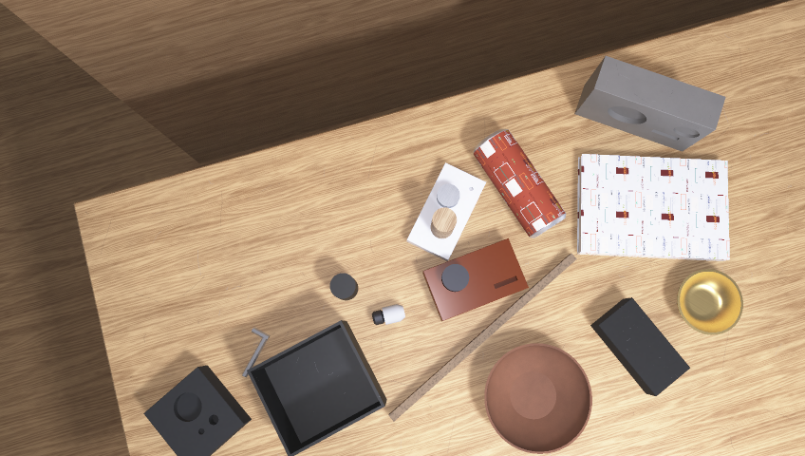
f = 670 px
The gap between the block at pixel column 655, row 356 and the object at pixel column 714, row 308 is 3.3 cm.
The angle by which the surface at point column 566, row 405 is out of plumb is 55°.
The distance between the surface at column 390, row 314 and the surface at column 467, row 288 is 9.9 cm.
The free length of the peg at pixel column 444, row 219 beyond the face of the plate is 6.0 cm.
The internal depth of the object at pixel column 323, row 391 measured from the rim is 7.3 cm.
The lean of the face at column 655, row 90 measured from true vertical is 90°.
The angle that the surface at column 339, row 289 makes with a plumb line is 90°.
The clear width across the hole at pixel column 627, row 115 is 4.7 cm.
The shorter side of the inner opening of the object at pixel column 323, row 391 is 10.0 cm.
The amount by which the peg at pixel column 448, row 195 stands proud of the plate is 1.2 cm.
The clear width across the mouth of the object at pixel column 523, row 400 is 12.1 cm.
